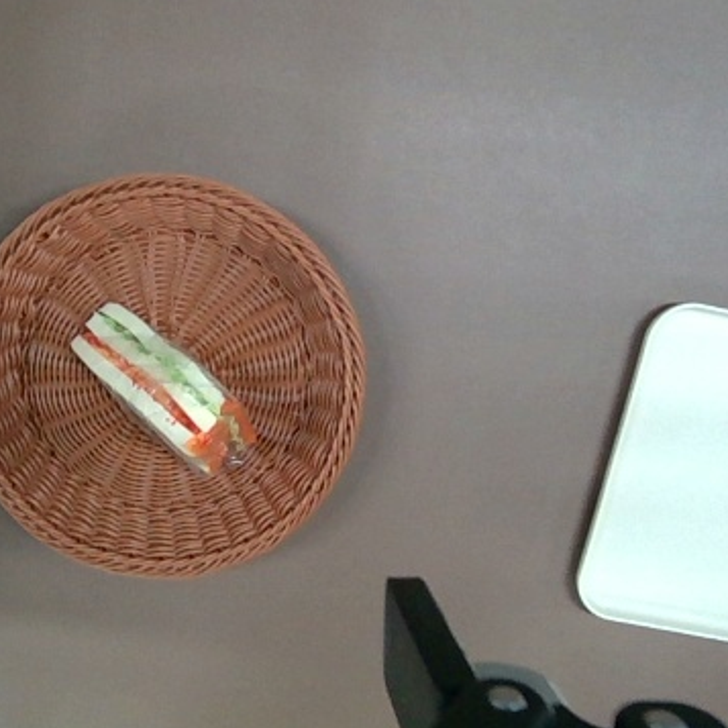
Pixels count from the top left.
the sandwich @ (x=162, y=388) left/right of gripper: left
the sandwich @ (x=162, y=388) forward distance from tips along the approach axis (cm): 35.4
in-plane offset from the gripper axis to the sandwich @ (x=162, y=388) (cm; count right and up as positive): (-4.9, -4.5)
